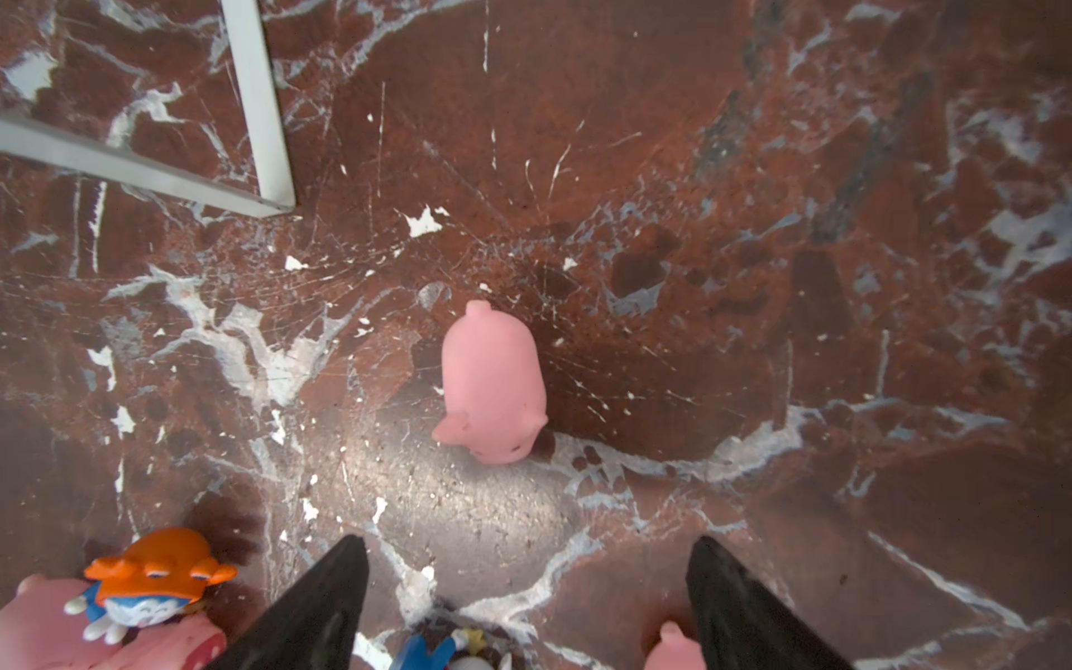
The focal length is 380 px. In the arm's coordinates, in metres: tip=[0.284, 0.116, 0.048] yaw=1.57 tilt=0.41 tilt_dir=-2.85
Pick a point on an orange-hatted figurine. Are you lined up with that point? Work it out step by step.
Orange-hatted figurine: pixel (157, 571)
Where the gripper would land: (532, 478)
Error right in the image ≈ -0.122 m
Error up in the image ≈ -0.023 m
Image right, in the arm's axes = (cos(yaw), sin(yaw)) = (cos(1.57), sin(1.57)) = (0.001, 1.000)
Image up, in the arm's axes = (-sin(yaw), cos(yaw)) = (-1.000, 0.001)
Move = error right × image right + error up × image up = -0.122 × (0.001, 1.000) + (-0.023) × (-1.000, 0.001) = (0.023, -0.122) m
Goal = tip + move = (0.284, 0.116) + (0.023, -0.122) = (0.307, -0.006) m
Distance to move = √(0.023² + (-0.122)²) = 0.124 m
Lined up (within 0.02 m)? 0.124 ≥ 0.02, so no
